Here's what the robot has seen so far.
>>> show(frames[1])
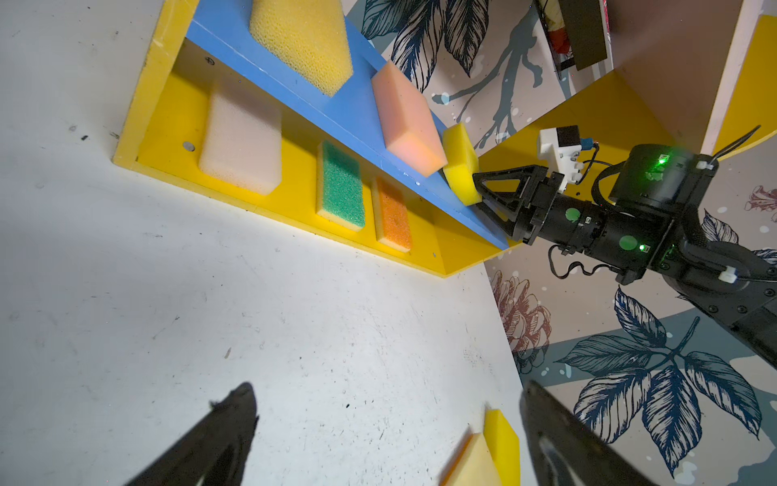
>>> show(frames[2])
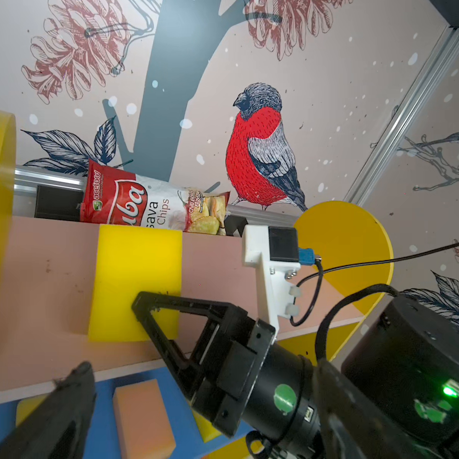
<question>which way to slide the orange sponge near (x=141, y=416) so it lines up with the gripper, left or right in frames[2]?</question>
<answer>Right.</answer>
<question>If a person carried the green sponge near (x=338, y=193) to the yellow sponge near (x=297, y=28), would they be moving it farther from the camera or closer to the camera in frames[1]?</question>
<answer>Closer.</answer>
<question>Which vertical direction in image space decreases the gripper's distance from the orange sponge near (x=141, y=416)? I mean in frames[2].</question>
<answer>Down.</answer>
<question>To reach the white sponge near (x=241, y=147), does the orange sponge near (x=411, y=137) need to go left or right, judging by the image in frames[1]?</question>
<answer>Left.</answer>
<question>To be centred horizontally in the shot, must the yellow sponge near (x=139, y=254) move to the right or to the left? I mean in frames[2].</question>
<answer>Right.</answer>
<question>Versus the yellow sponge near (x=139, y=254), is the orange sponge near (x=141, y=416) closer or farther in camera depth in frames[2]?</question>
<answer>Farther.</answer>
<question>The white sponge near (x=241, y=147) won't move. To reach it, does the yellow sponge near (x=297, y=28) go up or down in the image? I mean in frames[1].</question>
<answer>Down.</answer>
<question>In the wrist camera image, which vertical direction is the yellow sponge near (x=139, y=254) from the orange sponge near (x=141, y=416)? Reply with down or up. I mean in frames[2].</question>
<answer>Up.</answer>
